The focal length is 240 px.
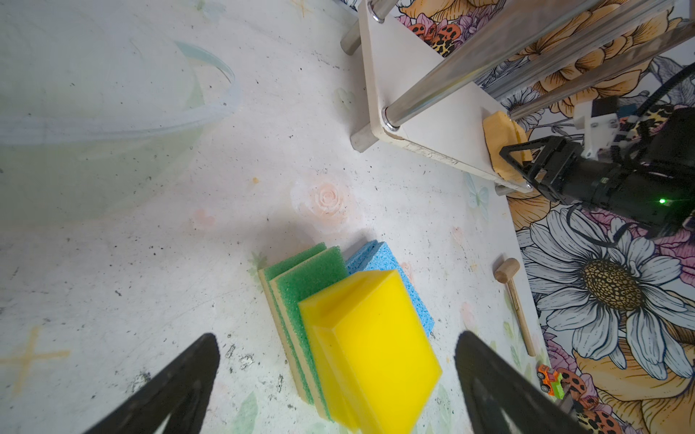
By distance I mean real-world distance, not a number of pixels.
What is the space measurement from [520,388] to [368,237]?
252mm

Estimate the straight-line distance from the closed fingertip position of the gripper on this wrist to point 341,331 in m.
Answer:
0.057

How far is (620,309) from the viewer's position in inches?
20.69

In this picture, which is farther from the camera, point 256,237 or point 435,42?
point 435,42

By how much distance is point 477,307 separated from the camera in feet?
1.418

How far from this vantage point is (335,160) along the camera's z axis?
12.47 inches

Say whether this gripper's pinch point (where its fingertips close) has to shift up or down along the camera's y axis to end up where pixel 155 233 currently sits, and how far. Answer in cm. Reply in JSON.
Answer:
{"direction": "up", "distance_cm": 3.3}

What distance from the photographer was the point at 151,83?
0.213 m

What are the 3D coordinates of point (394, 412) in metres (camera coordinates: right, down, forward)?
(0.035, 0.121, 0.155)

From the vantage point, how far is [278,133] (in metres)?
0.276

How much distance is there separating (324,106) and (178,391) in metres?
0.314

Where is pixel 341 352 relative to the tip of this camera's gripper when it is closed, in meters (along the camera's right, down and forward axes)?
(0.002, 0.030, 0.053)

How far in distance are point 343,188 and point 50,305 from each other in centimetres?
25.8

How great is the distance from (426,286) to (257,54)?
364 mm

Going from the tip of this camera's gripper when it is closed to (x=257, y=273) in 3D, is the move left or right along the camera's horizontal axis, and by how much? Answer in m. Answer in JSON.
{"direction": "left", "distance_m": 0.075}

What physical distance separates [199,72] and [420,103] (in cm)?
22.4

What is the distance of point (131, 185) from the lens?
0.615 ft

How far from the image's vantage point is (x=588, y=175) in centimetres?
34.0

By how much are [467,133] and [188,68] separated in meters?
0.412

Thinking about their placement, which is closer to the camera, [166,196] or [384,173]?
[166,196]

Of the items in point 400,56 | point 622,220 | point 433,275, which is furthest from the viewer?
point 622,220

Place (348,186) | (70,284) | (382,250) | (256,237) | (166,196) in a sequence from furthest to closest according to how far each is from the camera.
1. (348,186)
2. (382,250)
3. (256,237)
4. (166,196)
5. (70,284)

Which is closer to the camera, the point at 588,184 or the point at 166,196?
the point at 166,196

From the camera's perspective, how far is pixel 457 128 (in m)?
0.402

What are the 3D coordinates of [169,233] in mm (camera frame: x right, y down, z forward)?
(-135, 18, 194)

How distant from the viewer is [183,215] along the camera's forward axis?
7.98 inches

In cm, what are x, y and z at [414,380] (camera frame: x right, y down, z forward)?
(5.3, 11.3, 17.1)
